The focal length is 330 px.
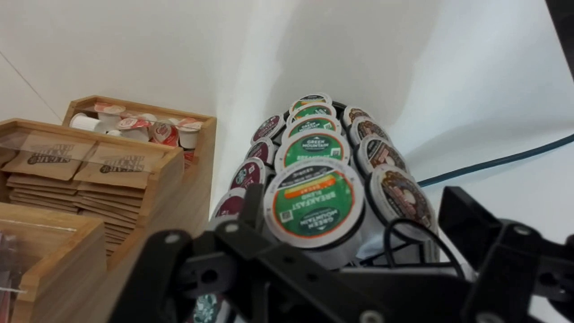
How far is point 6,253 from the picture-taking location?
7.45 inches

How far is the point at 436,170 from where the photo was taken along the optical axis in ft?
1.481

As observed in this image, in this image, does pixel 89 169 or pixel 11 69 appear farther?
pixel 11 69

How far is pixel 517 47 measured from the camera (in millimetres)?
392

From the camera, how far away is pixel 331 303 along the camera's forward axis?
7.3cm

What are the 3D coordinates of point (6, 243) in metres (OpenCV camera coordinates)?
(-0.161, 0.046, 0.188)

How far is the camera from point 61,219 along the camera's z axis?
7.44 inches

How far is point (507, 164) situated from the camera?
17.45 inches

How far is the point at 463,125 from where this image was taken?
0.428 metres

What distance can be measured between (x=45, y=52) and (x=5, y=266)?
0.335m

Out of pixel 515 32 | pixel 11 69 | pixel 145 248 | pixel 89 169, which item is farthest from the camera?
pixel 11 69

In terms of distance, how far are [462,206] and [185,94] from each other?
14.72 inches

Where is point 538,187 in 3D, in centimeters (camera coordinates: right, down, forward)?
(34.2, 3.4, 45.2)

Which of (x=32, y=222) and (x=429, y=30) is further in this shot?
(x=429, y=30)

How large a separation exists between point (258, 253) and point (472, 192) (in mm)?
451

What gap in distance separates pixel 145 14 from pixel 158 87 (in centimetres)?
8.7

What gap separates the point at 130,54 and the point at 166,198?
0.738ft

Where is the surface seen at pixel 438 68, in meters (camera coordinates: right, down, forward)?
(0.185, -0.116, 0.406)

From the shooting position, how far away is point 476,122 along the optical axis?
16.77 inches

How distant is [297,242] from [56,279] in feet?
0.386

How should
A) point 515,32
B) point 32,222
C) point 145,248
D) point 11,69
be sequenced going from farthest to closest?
point 11,69 > point 515,32 > point 32,222 > point 145,248

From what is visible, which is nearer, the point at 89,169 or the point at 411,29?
the point at 89,169

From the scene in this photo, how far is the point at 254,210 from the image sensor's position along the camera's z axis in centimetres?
13.0
